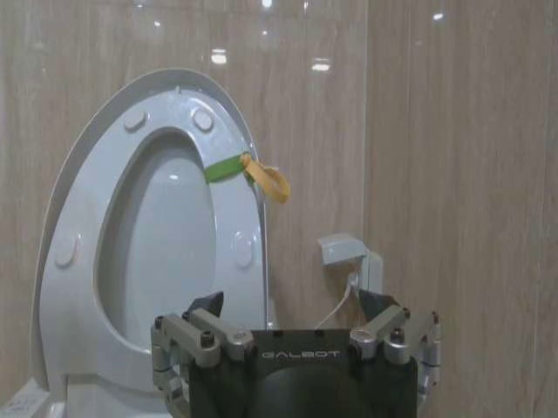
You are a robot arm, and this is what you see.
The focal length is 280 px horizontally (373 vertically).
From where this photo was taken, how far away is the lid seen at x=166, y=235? 21.2 inches
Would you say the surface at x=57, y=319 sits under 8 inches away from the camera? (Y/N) N
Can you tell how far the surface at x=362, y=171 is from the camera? 32.4 inches
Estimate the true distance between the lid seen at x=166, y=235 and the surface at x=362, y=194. 21.4 inches
